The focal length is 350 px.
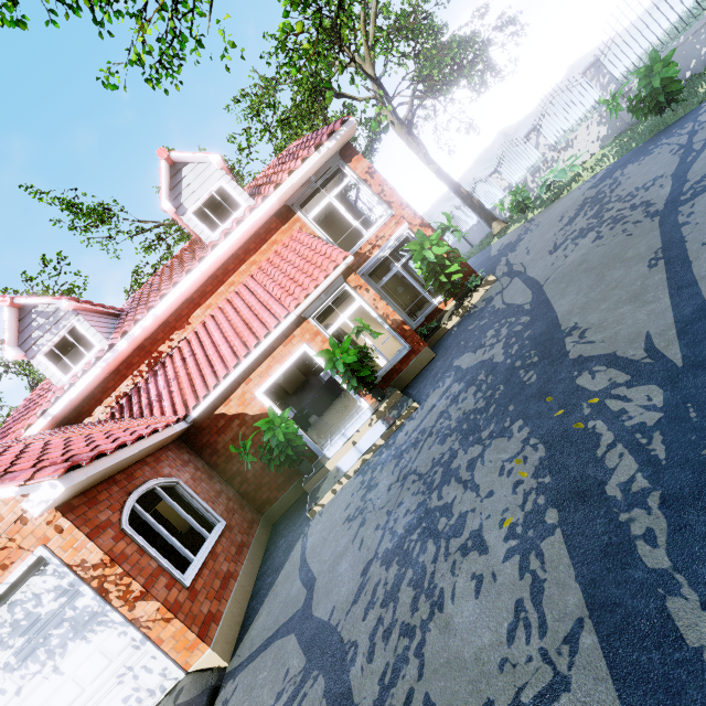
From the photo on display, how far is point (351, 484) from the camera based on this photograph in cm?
649

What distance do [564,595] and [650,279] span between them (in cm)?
360

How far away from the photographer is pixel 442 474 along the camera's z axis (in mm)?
4223

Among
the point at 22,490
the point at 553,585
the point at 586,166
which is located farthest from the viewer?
the point at 586,166

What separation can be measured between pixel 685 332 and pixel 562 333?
5.51 feet

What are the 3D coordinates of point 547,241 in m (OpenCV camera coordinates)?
(5.02, -2.88, 9.09)

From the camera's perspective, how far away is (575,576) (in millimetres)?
2119

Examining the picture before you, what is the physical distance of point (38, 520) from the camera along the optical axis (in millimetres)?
4594

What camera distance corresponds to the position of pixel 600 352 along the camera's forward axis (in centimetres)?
364

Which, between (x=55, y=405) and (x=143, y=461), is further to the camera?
(x=55, y=405)

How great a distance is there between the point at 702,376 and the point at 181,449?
8821mm

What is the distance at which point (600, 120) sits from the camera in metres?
12.2

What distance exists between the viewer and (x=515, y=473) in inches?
127

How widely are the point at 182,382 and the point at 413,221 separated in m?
8.24

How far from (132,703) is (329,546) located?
129 inches

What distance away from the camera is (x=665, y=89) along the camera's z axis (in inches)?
323

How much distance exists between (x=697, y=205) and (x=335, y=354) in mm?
5861

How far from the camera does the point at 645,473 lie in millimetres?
2268

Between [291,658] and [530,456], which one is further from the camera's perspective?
[291,658]

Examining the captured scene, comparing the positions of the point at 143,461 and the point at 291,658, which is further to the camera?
the point at 143,461

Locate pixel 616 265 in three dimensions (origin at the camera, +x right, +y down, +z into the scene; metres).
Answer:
(3.67, -1.22, 4.92)

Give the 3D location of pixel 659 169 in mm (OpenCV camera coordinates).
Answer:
(5735, -3441, 6613)

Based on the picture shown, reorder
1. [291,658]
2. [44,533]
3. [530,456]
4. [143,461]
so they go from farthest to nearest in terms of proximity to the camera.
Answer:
[143,461] > [44,533] > [291,658] > [530,456]
